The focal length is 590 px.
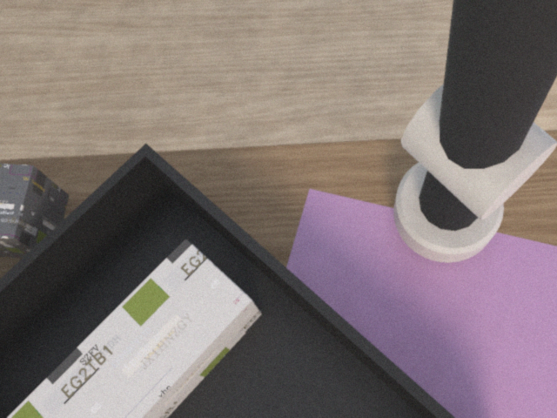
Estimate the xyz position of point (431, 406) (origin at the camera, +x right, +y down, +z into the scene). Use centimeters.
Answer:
(10.6, 13.6, 40.3)

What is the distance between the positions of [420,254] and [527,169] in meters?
0.167

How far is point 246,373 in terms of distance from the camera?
0.495 m

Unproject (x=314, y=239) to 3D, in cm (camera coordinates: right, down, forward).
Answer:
(3.3, 2.8, 53.1)

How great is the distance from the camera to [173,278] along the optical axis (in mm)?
457

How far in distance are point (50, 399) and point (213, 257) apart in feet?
0.565

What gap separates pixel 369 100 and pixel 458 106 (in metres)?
0.995

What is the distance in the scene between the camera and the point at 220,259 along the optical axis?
0.531 meters

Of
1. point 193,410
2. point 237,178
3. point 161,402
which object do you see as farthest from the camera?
point 237,178

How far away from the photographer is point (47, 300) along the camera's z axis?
52.7 cm

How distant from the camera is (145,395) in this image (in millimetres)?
430

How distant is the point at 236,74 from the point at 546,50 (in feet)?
3.757

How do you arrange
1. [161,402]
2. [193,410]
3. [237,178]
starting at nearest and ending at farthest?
[161,402]
[193,410]
[237,178]

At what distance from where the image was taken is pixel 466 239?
481 mm

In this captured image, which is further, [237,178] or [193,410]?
[237,178]

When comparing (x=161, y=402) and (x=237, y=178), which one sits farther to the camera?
(x=237, y=178)

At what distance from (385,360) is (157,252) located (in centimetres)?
23.3

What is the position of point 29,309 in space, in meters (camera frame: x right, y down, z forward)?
(-0.212, 0.086, 0.514)

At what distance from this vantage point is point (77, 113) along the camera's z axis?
1.333 meters

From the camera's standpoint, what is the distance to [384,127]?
124.2cm

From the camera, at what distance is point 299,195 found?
0.548 m

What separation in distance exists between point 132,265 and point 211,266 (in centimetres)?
11.4
